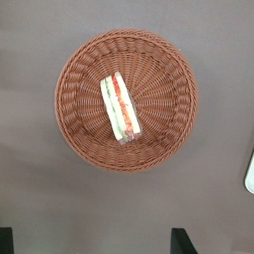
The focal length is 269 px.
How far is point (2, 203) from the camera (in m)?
0.681
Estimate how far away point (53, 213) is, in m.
0.686
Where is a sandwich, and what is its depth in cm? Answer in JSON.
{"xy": [120, 108], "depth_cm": 51.2}
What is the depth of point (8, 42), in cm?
57.8
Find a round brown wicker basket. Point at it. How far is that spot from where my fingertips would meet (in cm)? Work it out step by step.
Where the fingertips would meet: pixel (93, 232), depth: about 16.3 cm
Round brown wicker basket: pixel (167, 66), depth: about 56.0 cm
Forward = object depth - fingertip depth = 56.0 - 16.3 = 39.7 cm
Right of the fingertips: about 12.5 cm
Down from the fingertips: about -21.8 cm
Total distance = sqrt(forward^2 + right^2 + down^2) = sqrt(39.7^2 + 12.5^2 + (-21.8)^2) = 47.0 cm
